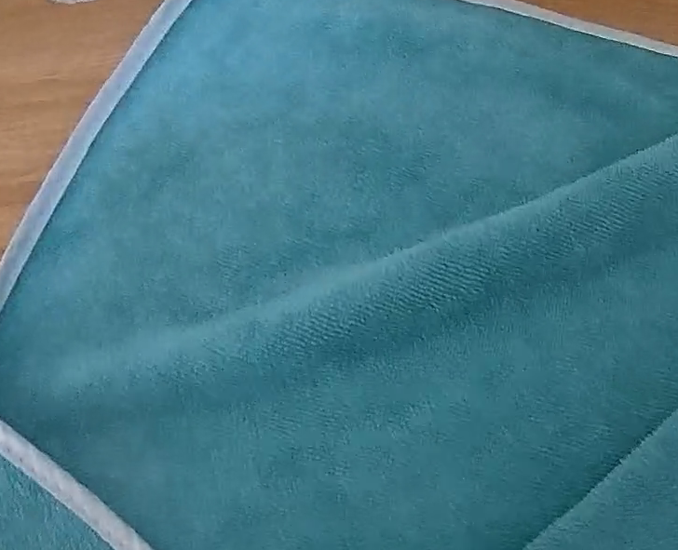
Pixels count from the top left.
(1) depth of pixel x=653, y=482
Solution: 16.4 centimeters from the camera.
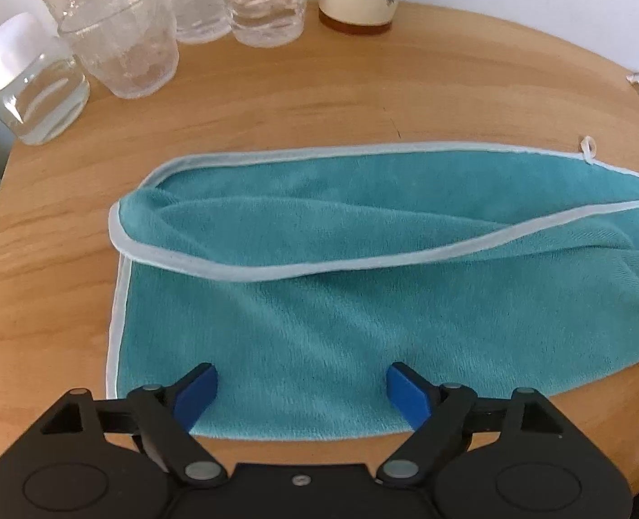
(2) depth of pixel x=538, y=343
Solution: 15.6 centimeters from the camera.
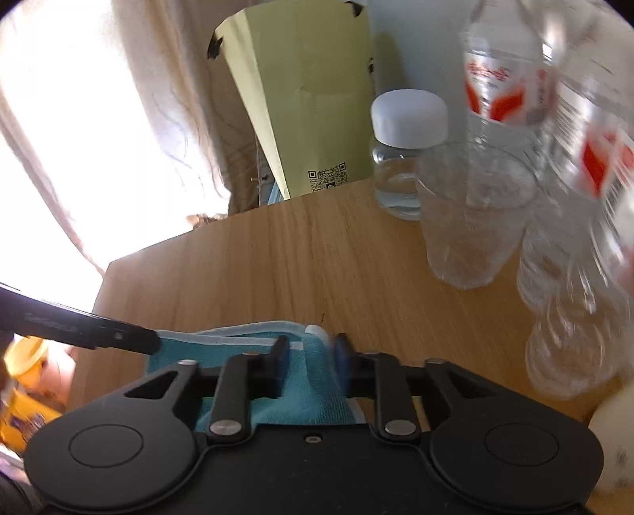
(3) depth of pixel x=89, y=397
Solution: 17.9 centimeters from the camera.
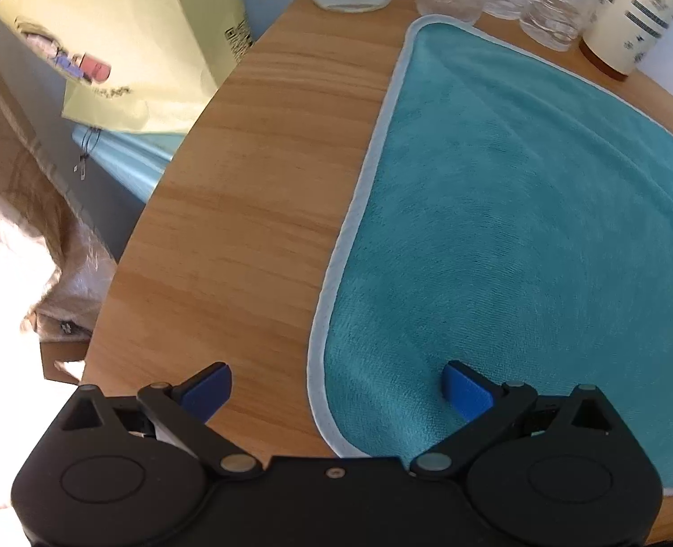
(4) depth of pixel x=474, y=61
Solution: 21.0 centimeters from the camera.
